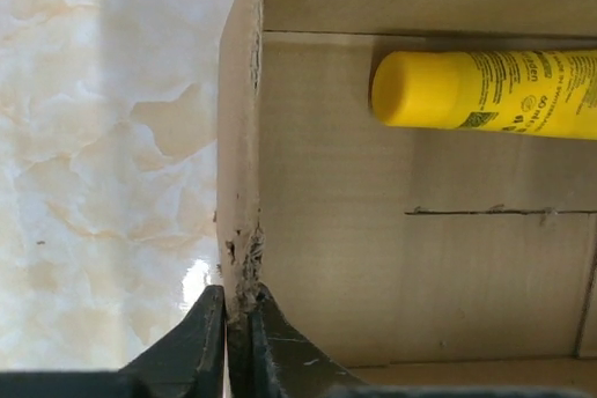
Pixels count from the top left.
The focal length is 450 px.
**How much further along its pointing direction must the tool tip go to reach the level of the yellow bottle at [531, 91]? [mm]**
79 millimetres

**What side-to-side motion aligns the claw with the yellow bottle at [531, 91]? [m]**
right: 0.116 metres

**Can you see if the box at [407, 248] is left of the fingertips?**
no

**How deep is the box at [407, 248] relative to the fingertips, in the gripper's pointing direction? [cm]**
5.9 centimetres

